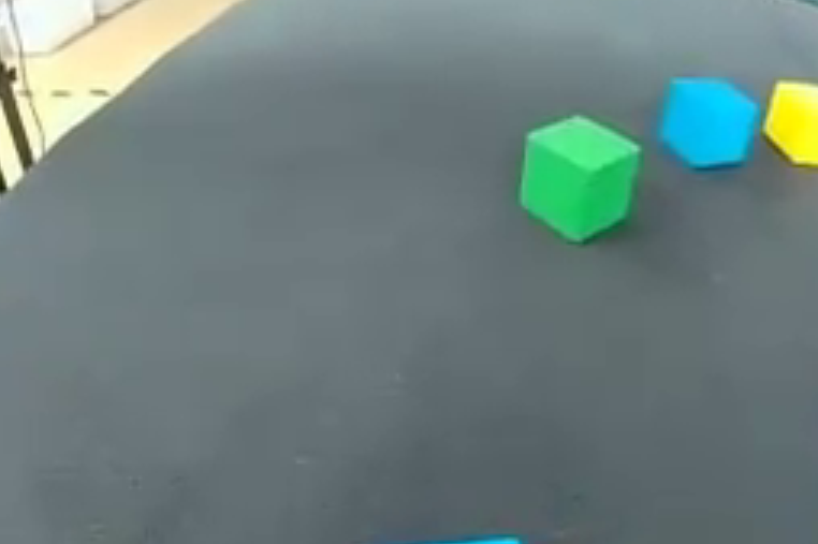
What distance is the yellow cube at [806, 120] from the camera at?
~0.270 m.
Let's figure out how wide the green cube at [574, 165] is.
~0.039 m.
